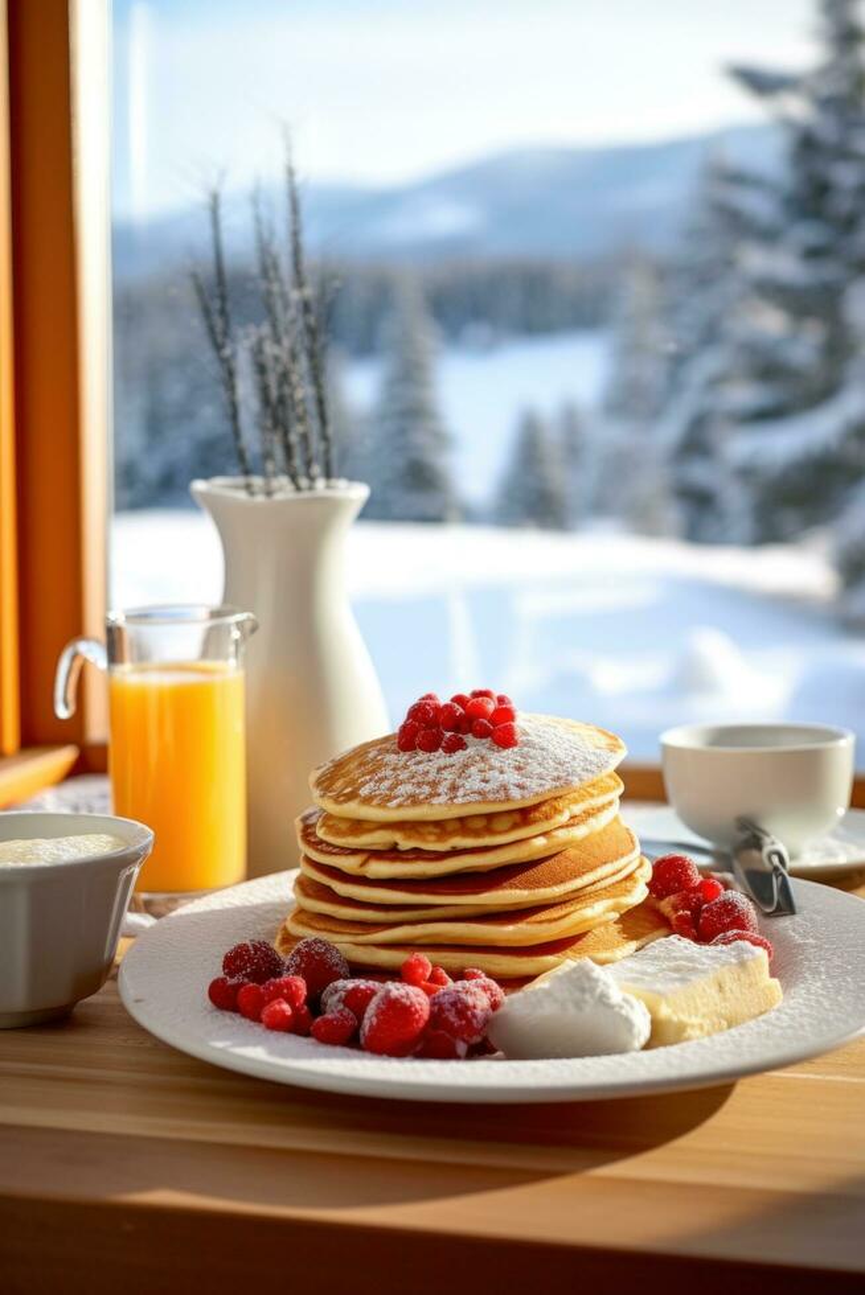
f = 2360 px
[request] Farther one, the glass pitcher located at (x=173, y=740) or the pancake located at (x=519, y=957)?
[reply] The glass pitcher is further away.
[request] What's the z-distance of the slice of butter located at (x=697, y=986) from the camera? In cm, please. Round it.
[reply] 83cm or so.
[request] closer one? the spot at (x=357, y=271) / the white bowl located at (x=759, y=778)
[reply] The nearer one is the white bowl located at (x=759, y=778).
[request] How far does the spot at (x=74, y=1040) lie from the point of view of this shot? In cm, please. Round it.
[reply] Roughly 87cm.
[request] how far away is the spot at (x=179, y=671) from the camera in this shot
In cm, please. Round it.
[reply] About 105cm from the camera.
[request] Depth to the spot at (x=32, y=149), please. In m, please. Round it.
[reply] Roughly 1.32m from the viewpoint.
